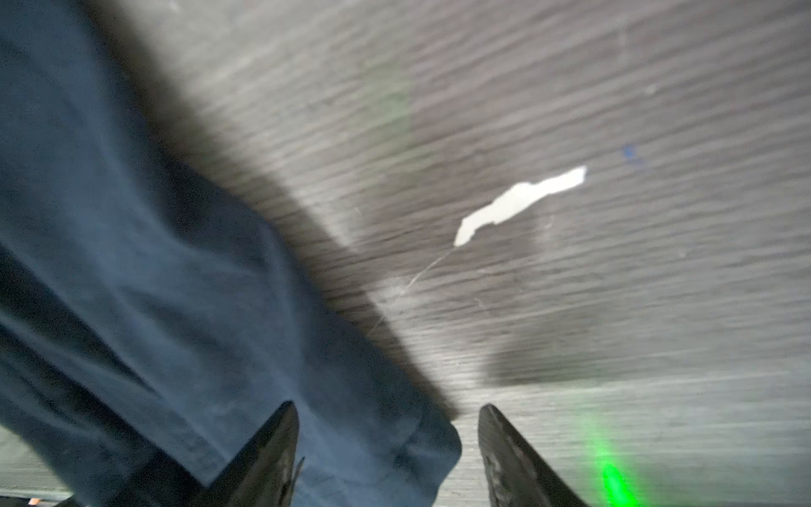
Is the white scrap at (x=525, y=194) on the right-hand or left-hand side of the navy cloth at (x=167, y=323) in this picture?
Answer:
right
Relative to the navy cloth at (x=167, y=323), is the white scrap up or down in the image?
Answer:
up
